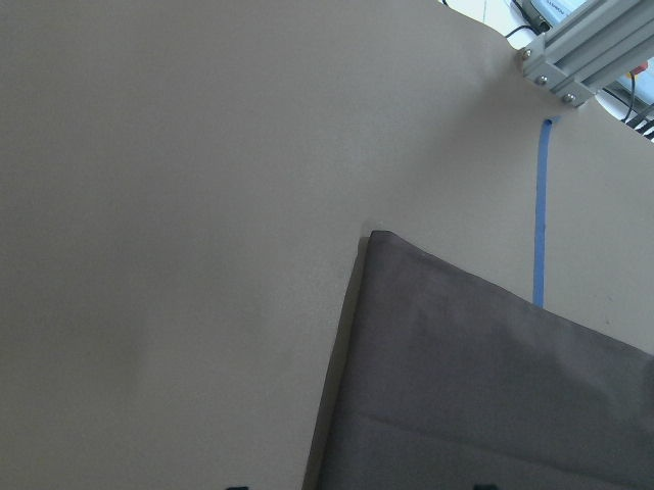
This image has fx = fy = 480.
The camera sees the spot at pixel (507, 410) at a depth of 30 centimeters.
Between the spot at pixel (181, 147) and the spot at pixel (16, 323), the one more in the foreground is the spot at pixel (16, 323).
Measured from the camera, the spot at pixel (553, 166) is 39 centimeters away.
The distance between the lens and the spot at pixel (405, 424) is 26 centimeters.
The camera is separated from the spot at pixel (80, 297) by 21 centimeters.
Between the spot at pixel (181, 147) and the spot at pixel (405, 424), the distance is 20 centimeters.
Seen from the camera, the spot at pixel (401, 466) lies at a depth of 26 centimeters.
